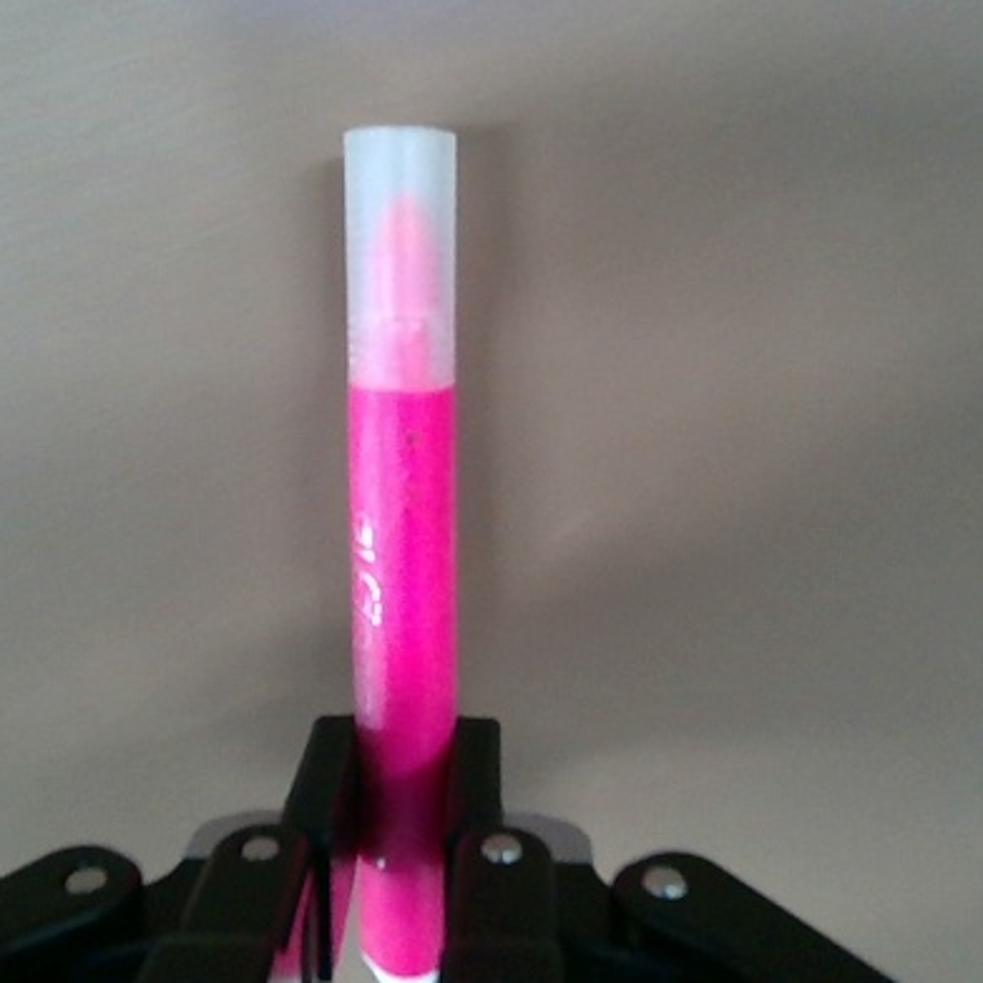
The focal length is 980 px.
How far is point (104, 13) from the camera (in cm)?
14.0
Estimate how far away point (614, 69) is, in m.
0.140
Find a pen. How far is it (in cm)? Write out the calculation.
Position in the image: (400, 169)
Opposite edges: (353, 561), (453, 561)
Span in pixels = 453 - 353 = 100 px
Real span ≈ 1.4 cm
Depth = focal length × real span / span in pixels = 980 × 1.4 / 100 = 13.7 cm
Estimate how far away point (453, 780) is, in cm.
13.7
